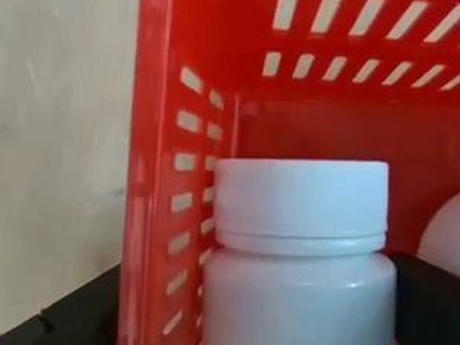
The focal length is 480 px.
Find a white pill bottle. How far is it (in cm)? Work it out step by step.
Location: (298, 317)
Edges: (205, 311), (394, 313)
Apparent size = sqrt((394 - 205)**2 + (313 - 311)**2) = 189 px
Real size ~ 3.6 cm
Distance = focal length * real size / apparent size = 480 * 3.6 / 189 = 9.1 cm
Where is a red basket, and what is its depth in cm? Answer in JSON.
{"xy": [167, 155], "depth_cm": 7.0}
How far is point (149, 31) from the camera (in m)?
0.065
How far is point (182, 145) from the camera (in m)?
0.078
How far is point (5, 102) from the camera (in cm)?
12.3
